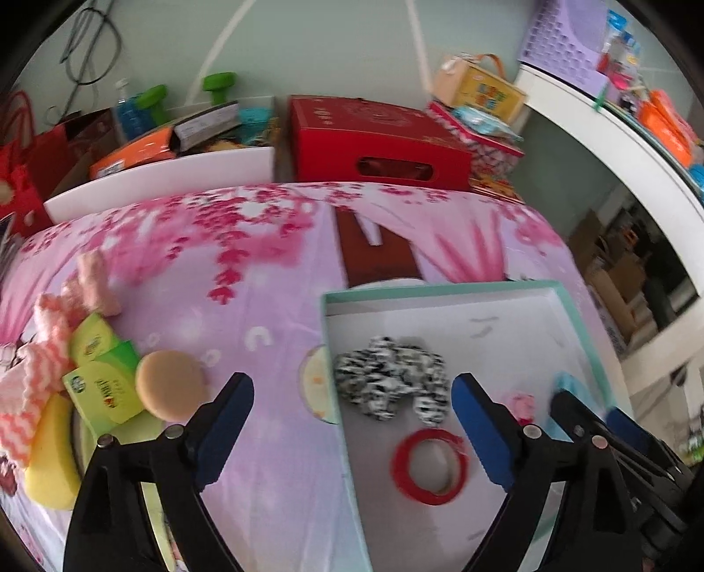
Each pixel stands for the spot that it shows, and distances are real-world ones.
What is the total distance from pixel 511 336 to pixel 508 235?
0.18m

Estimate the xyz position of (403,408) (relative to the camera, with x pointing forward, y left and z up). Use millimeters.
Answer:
(187, -39, -78)

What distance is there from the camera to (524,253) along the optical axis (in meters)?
0.32

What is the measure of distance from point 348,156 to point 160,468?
0.43 meters

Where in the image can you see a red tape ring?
(429, 466)

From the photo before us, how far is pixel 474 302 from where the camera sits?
0.25 meters

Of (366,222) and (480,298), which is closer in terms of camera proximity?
(480,298)

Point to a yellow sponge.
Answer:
[45, 458]

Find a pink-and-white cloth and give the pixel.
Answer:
(31, 378)

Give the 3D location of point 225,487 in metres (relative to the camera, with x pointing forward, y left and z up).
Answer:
(0.133, 0.082, -0.121)

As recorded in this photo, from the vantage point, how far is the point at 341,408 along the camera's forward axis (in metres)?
0.18

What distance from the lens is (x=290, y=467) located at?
0.497 feet

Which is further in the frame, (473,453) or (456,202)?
(456,202)

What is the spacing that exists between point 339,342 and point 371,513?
13.1 cm

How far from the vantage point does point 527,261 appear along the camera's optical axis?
316mm

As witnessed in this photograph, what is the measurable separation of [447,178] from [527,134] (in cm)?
58.0

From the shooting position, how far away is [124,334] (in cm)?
17.2

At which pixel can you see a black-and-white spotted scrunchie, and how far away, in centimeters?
[391, 378], 15.6 centimeters

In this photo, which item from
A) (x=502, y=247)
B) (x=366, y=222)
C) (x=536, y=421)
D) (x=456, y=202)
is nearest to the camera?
(x=536, y=421)

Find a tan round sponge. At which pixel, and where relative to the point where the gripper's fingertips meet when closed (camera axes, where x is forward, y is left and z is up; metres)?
(169, 389), offset (0.007, 0.115, -0.020)

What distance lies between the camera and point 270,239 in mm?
258

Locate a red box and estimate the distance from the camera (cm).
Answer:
(374, 141), 37.4 cm

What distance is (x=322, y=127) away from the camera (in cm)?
34.7
